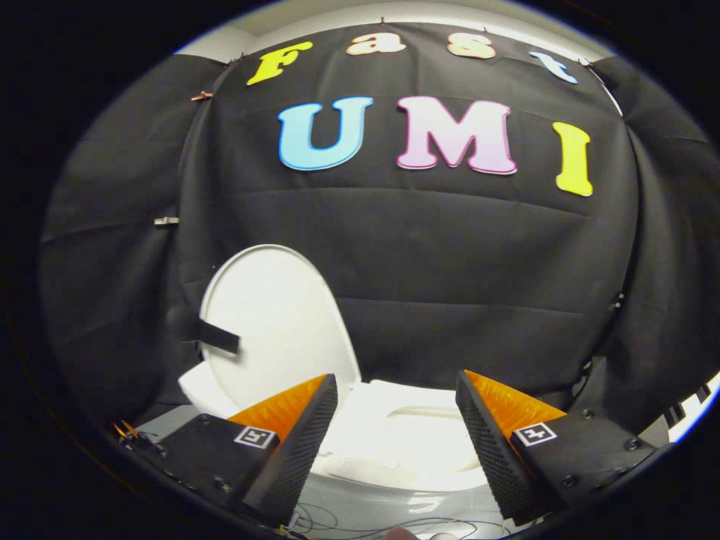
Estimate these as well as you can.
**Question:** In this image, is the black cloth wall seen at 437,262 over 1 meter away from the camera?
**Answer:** no

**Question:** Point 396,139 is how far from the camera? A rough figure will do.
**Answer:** Estimated at 0.63 meters.

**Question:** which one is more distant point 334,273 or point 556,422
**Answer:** That's point 334,273.

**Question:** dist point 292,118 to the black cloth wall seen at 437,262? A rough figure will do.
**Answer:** My estimate is 0.75 meters.

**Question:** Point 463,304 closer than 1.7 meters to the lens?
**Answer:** yes

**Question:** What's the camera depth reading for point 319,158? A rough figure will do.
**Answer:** I'd say 0.70 meters.

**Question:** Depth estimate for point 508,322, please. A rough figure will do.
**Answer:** Approximately 0.70 meters.

